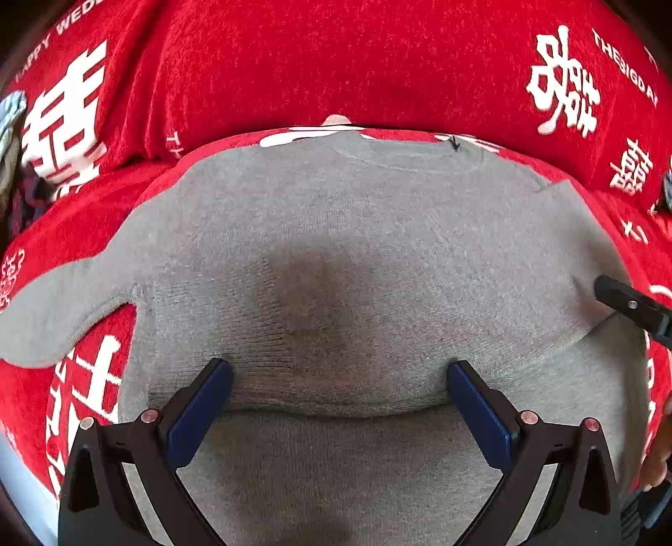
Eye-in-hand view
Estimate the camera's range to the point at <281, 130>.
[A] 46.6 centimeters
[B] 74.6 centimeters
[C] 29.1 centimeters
[C]
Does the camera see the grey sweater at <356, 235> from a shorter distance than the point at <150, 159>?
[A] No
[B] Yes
[B]
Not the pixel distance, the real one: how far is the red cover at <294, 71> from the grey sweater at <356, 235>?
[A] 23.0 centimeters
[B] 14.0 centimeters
[A]
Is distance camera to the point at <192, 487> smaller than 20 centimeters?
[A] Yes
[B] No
[A]
